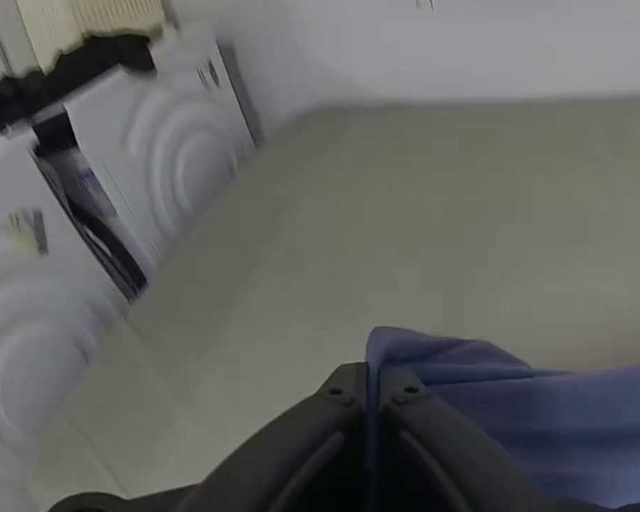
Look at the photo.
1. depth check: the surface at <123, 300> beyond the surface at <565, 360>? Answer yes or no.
Yes
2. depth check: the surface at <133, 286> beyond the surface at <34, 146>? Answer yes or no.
Yes
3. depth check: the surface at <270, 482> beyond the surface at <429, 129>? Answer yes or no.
No
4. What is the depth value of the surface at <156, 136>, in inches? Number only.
34.1
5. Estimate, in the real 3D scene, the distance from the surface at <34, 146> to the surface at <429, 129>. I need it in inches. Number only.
32.6
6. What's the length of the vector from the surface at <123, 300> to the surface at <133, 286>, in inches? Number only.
3.2
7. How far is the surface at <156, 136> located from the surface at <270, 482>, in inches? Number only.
36.9
